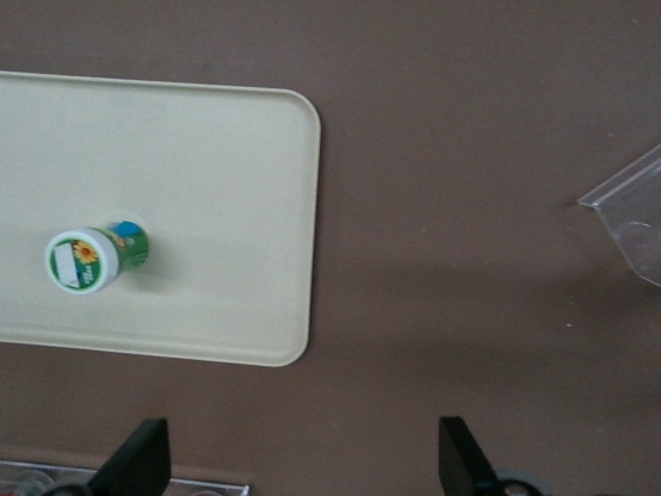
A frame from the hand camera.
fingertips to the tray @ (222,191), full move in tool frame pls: 9.9 cm left, 8.5 cm up, 29.8 cm forward
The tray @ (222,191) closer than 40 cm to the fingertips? yep
